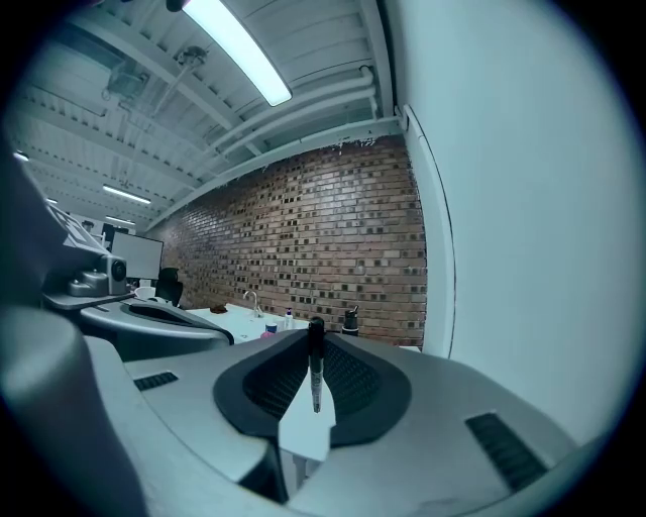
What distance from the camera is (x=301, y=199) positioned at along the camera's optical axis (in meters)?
1.364

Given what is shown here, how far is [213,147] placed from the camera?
4.565ft

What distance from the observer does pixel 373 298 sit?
101.8 cm

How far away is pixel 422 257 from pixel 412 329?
1.631 feet

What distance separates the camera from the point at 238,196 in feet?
5.642

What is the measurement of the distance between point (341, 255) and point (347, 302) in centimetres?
34.8

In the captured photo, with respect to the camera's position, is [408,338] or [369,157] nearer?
[408,338]

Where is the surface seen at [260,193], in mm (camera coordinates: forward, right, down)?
(1576, -688, -713)

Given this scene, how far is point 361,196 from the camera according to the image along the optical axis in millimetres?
1169

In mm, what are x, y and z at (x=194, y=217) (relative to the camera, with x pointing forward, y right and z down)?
(2109, -2174, -668)

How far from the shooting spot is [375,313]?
3.264ft

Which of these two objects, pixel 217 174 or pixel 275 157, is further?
pixel 217 174

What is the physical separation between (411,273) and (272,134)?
2267 mm

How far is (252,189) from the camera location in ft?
5.394

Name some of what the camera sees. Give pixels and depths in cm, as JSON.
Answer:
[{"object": "black pen", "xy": [315, 363], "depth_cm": 10.4}]

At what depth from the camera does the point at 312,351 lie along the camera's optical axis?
0.105 m

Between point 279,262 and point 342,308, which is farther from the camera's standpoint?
point 279,262

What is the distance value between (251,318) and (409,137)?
202.5cm
